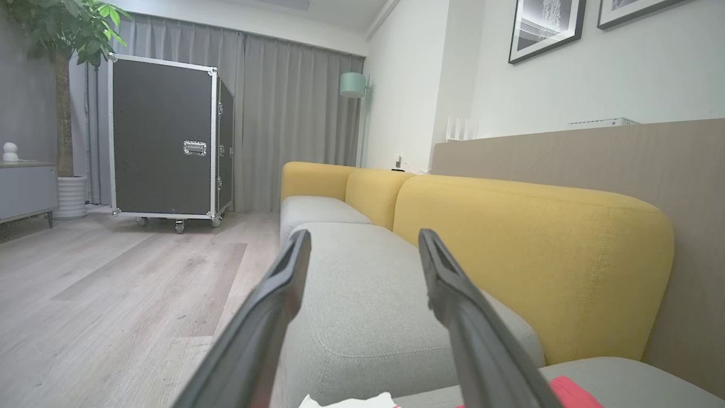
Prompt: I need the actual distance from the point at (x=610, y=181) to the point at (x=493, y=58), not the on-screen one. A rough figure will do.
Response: 1.2 m

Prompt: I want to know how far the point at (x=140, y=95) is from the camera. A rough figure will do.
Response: 2.0 m

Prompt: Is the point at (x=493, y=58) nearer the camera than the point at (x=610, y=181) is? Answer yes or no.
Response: no

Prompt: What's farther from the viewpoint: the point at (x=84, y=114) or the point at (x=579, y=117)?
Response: the point at (x=84, y=114)

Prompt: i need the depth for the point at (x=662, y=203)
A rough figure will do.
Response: 0.7 m

